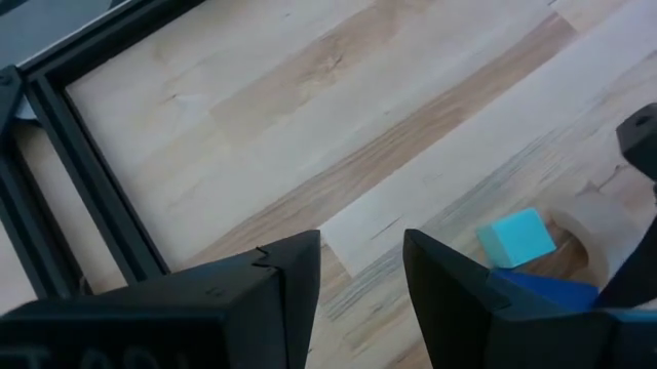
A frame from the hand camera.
Does the small cube lie closer than 67 millimeters to the tips of the claw?

No

